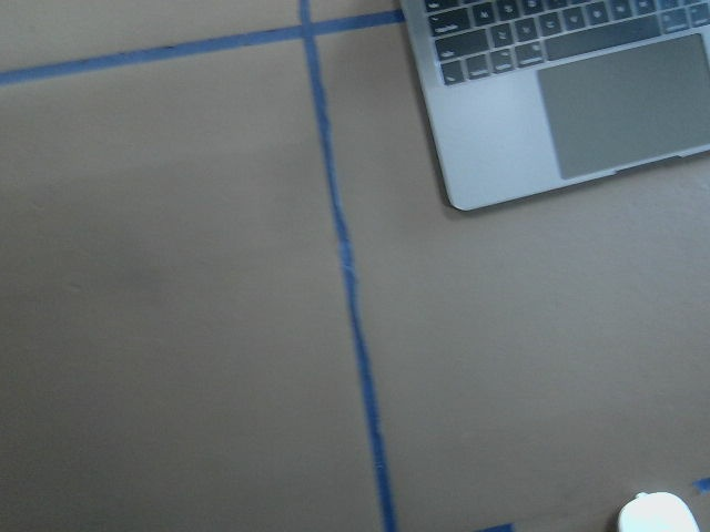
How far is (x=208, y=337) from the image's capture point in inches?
14.79

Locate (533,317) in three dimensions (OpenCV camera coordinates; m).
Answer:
(0.134, 0.037, 0.391)

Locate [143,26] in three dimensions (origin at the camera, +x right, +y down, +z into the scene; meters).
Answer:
(-0.155, -0.178, 0.377)

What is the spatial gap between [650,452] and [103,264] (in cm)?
43.3

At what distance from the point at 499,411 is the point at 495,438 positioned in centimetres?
2.0

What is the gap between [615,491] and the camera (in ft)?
1.286

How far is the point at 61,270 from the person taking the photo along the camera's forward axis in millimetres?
370

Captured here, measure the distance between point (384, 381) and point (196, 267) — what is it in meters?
0.161

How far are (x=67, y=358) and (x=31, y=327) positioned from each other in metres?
0.033

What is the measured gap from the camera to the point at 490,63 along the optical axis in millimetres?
392

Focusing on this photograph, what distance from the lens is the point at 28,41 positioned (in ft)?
1.219

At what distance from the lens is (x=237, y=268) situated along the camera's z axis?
1.240 feet

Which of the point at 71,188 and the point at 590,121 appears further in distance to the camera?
the point at 590,121

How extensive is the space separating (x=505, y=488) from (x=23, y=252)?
392 millimetres

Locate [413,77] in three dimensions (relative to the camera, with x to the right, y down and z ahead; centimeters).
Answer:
(4.4, -14.5, 38.9)

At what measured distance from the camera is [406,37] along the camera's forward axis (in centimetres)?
39.0

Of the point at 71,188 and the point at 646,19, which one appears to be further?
the point at 646,19

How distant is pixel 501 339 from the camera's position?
0.389 meters

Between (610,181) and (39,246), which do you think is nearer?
(39,246)

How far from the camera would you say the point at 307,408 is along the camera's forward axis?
1.243 feet

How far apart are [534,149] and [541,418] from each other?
20.5 centimetres
